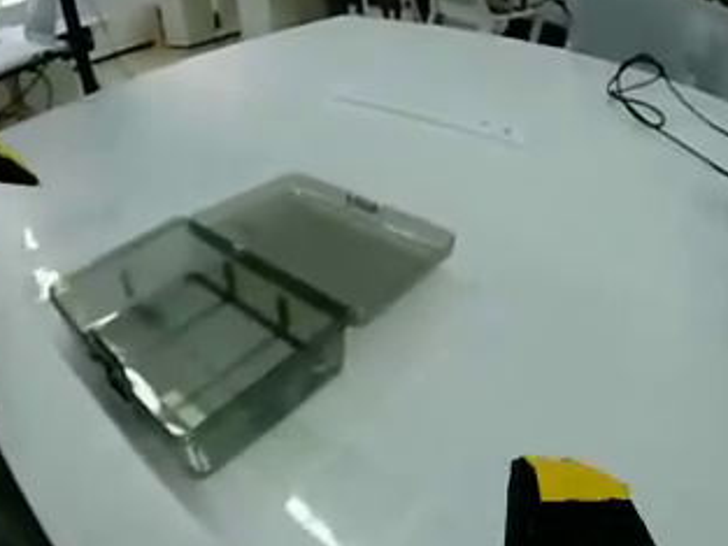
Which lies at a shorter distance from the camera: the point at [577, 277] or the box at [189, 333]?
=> The box at [189, 333].
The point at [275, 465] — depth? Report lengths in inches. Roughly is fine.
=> 9 in.
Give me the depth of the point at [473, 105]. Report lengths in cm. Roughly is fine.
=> 65 cm.
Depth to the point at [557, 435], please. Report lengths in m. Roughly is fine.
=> 0.25 m.
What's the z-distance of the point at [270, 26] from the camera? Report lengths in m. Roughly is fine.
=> 3.49 m.
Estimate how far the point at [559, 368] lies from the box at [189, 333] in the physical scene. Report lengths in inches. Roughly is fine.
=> 9 in.
